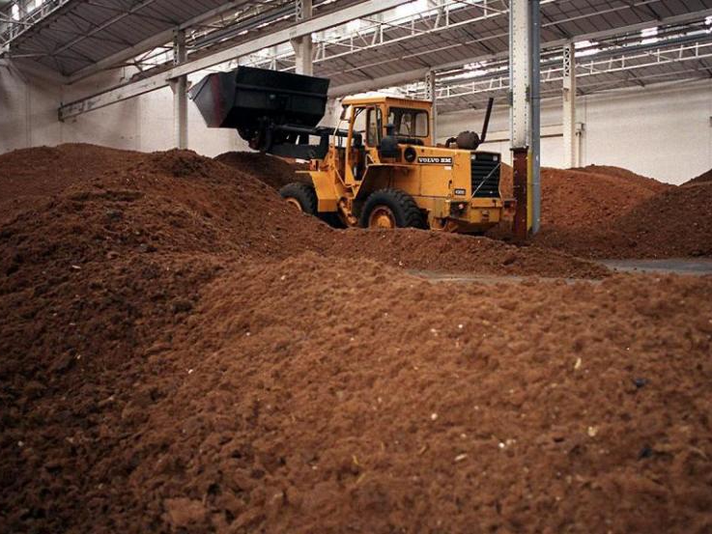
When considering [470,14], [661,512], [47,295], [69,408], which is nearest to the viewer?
[661,512]

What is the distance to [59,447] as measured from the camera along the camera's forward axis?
148 inches

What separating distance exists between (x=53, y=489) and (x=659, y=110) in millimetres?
26934

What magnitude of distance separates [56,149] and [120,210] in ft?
29.7

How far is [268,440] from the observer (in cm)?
349

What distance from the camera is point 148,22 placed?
2083 centimetres

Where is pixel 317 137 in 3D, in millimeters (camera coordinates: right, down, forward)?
(-897, -3007, 16941)

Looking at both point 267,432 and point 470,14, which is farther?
point 470,14

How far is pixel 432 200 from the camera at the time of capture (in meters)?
11.3

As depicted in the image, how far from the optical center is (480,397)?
10.6 ft

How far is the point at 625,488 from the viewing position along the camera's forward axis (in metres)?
2.70

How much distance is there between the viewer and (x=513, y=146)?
11414 millimetres

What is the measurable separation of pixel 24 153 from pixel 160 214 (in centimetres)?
775

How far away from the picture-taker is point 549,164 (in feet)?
97.6

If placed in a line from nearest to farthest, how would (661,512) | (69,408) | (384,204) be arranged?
(661,512) → (69,408) → (384,204)

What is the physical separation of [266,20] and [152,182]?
11615mm

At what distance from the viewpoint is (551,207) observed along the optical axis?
1677cm

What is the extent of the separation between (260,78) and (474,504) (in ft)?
42.5

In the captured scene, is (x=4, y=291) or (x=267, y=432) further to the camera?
(x=4, y=291)

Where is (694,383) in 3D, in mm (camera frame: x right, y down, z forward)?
(1433, 495, 3087)

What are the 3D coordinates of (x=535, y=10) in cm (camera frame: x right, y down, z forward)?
(276, -395, 1121)

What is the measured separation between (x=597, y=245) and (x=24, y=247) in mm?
9340

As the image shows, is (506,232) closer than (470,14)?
Yes
